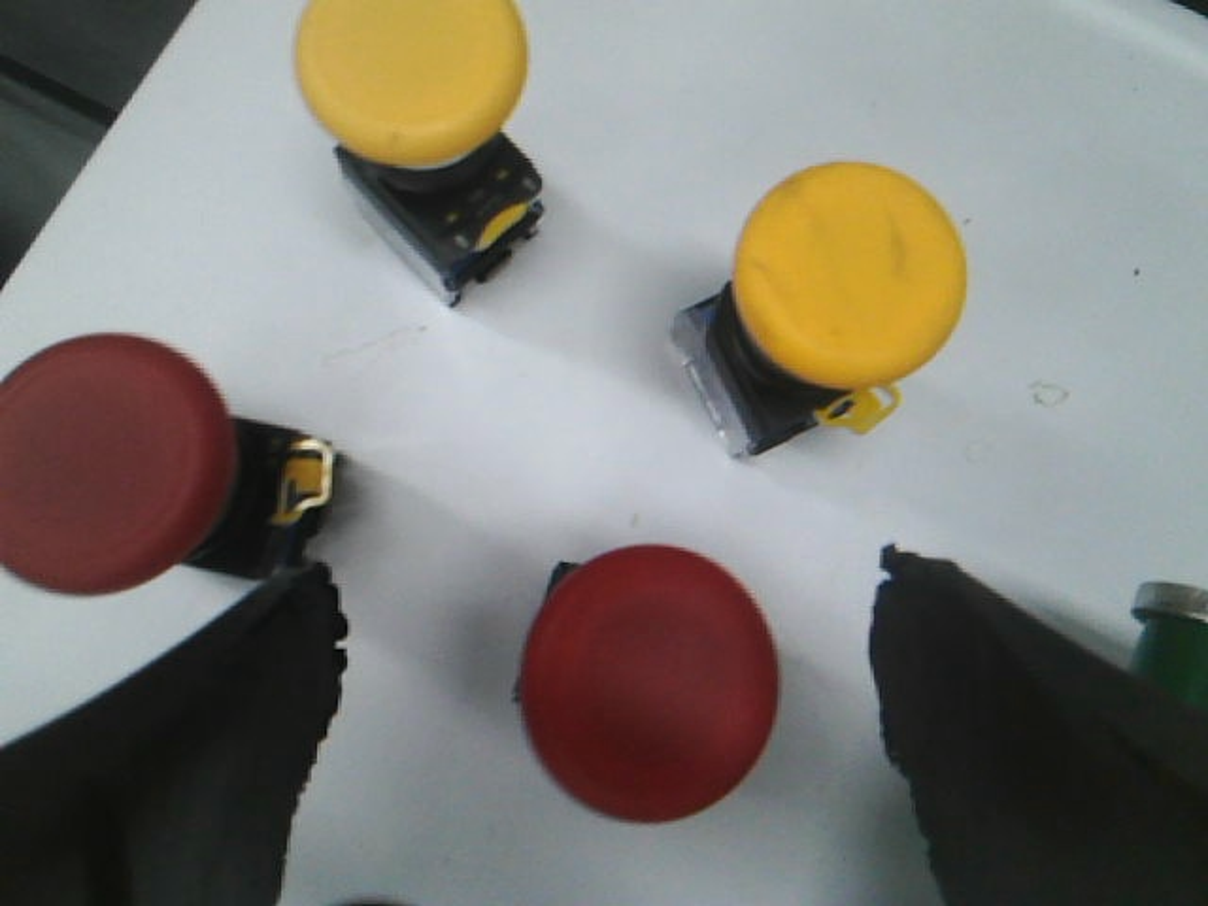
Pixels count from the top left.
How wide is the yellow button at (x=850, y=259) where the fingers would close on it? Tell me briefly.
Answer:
The yellow button at (x=850, y=259): about 38 millimetres.
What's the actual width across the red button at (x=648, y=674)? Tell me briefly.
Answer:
Approximately 38 millimetres.
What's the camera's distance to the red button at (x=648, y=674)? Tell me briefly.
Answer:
134 millimetres, roughly.
